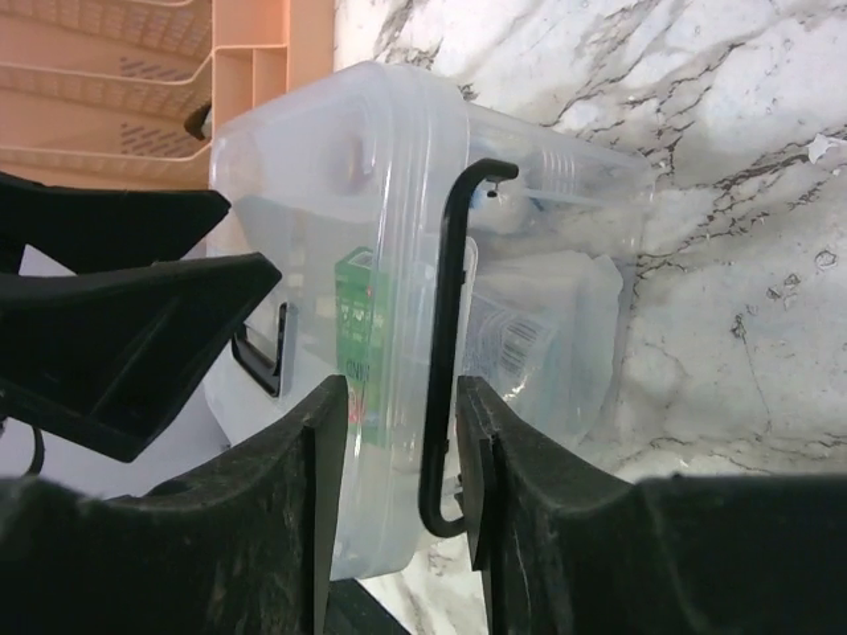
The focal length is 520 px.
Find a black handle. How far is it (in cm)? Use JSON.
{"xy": [492, 171], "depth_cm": 15.1}
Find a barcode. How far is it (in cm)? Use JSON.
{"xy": [522, 334], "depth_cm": 22.3}
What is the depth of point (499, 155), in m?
0.16
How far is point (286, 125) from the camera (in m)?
0.21
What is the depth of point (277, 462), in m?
0.08
